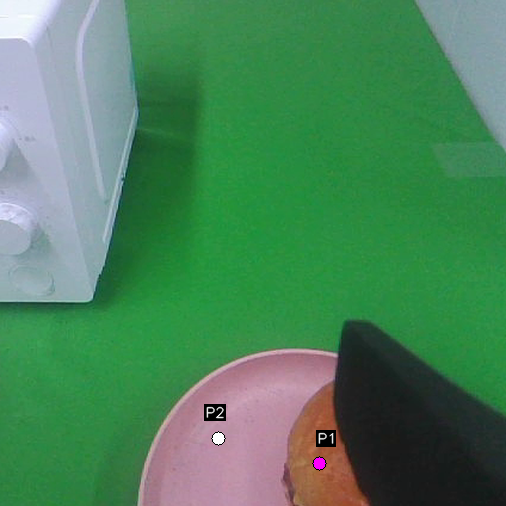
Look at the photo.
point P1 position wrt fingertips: 77 mm right, 158 mm down, 132 mm forward.
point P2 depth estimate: 395 mm.
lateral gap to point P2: 36 mm right.
